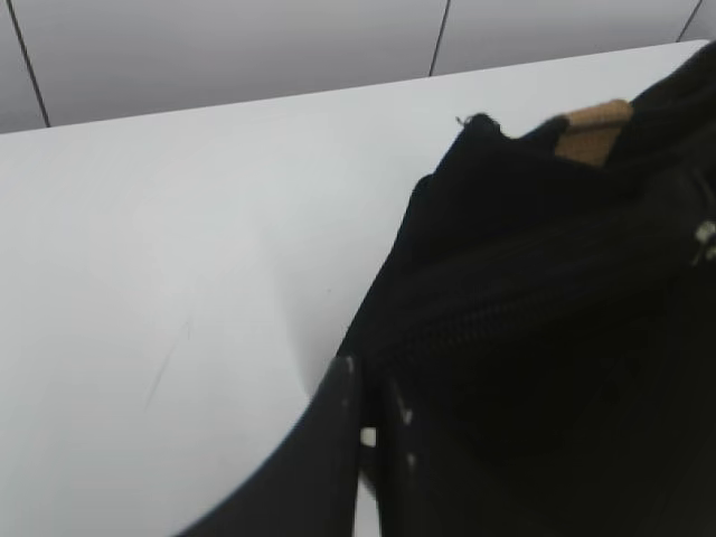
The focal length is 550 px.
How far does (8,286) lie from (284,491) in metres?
0.311

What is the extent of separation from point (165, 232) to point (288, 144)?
130 millimetres

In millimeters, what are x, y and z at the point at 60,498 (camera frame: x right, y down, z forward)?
(-132, 108, 244)

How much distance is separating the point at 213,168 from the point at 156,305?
0.129 m

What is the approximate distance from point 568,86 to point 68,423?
515 mm

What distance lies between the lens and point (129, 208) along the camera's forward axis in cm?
36.7

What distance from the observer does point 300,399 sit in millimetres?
293

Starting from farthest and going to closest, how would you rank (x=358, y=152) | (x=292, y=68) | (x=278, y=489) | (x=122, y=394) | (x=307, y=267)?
(x=292, y=68) → (x=358, y=152) → (x=307, y=267) → (x=122, y=394) → (x=278, y=489)

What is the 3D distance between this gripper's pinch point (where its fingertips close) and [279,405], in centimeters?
18.1

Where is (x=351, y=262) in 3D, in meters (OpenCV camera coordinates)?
(-0.006, 0.006, 0.363)

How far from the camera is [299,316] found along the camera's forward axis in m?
0.329

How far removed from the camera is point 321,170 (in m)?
0.423

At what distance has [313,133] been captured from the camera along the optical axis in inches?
17.90

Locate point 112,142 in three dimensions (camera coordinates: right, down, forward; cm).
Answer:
(-18.5, -8.2, 41.1)

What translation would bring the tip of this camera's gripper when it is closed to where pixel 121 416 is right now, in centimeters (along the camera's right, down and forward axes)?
(-12.0, 4.8, 15.1)

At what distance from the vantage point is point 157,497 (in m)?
0.249

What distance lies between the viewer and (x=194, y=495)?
251 millimetres

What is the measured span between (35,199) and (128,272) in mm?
93

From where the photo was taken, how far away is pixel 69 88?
19.03 inches

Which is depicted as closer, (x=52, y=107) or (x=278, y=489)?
(x=278, y=489)

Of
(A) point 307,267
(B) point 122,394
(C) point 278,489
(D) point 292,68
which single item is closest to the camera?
(C) point 278,489

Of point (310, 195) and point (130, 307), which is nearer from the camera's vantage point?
point (130, 307)

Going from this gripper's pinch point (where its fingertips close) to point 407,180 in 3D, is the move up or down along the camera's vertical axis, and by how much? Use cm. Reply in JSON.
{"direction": "up", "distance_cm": 8.9}

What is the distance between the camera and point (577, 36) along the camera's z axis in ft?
2.299

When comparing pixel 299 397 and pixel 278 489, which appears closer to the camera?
pixel 278 489

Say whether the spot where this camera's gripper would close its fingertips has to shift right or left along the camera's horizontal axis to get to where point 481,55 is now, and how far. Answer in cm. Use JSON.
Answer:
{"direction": "right", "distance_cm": 14.1}

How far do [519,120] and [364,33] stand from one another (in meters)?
0.189
